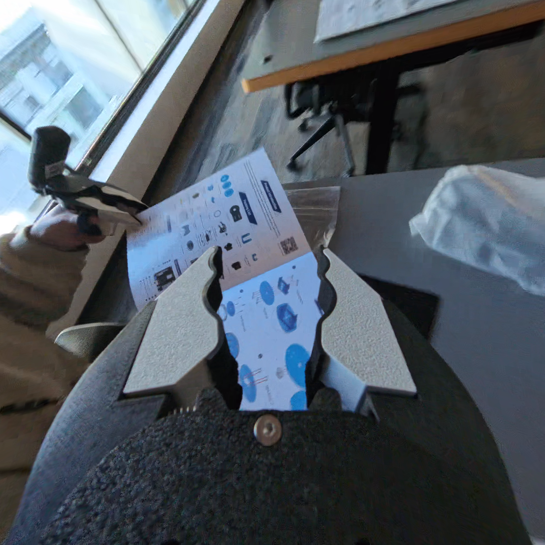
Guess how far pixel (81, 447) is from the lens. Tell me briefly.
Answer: 0.050 m from the camera.
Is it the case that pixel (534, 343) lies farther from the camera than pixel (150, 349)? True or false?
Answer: true
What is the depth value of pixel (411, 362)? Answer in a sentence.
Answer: The camera is 0.068 m from pixel (411, 362).
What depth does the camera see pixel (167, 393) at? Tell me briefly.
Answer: Around 0.061 m.
